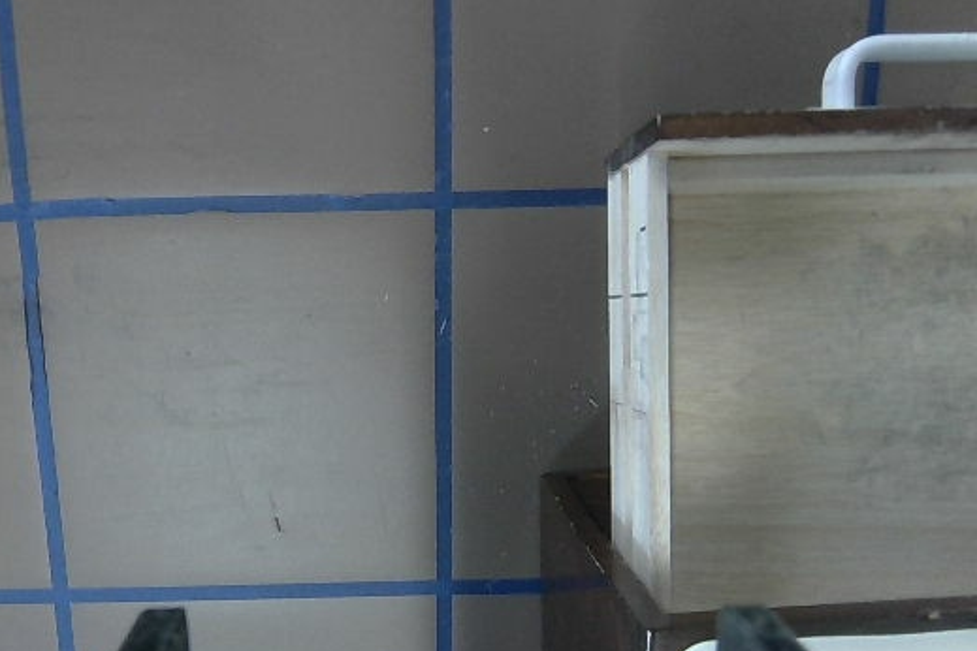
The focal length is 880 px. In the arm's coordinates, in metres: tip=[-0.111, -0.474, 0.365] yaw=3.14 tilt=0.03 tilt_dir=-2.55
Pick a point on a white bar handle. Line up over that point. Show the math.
White bar handle: at (883, 47)
Spot straight below the gripper: (409, 351)
Error right in the image ≈ 0.190 m
Error up in the image ≈ 0.137 m
Image right, in the arm's axes = (cos(yaw), sin(yaw)) = (cos(3.14), sin(3.14)) = (-1.000, 0.002)
Image up, in the arm's axes = (-sin(yaw), cos(yaw)) = (-0.002, -1.000)
Move = error right * image right + error up * image up = 0.190 * (-1.000, 0.002) + 0.137 * (-0.002, -1.000) = (-0.190, -0.137) m
New position = tip + move = (-0.111, -0.474) + (-0.190, -0.137) = (-0.301, -0.611) m
Length of the move = sqrt((-0.190)^2 + (-0.137)^2) = 0.234 m
Lined up before the move (within 0.02 m)? 0.234 >= 0.02, so no
